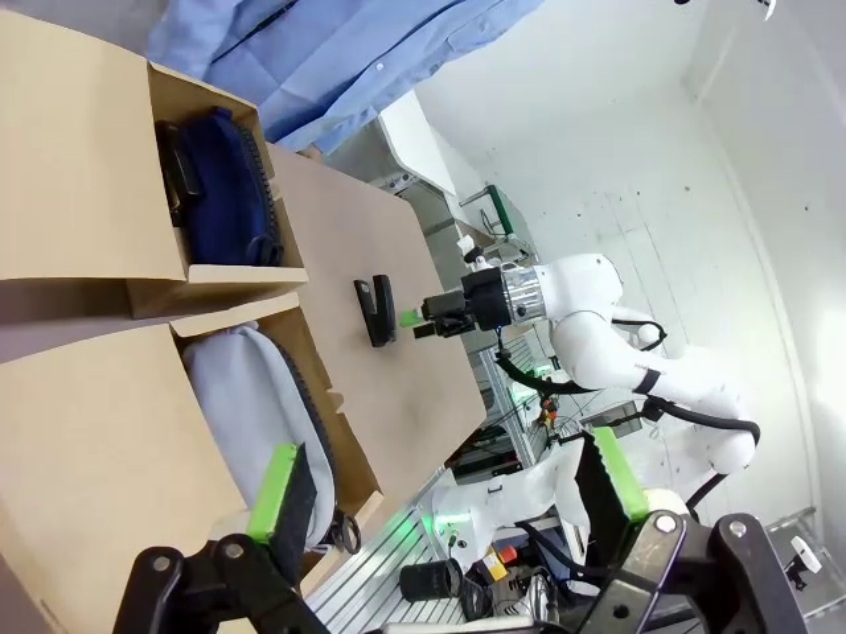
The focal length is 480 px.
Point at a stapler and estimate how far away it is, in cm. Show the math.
Pixel: (380, 311)
Opposite edges: (363, 315), (395, 306)
Span in the image = √((395 - 363)² + (315 - 306)²) = 33 px
Actual span ≈ 5.5 cm
Distance from the camera = focal length × actual span / span in the image = 480 × 5.5 / 33 = 80.0 cm
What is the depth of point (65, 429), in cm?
20.3
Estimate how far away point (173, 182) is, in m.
0.47
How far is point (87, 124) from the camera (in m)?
0.28
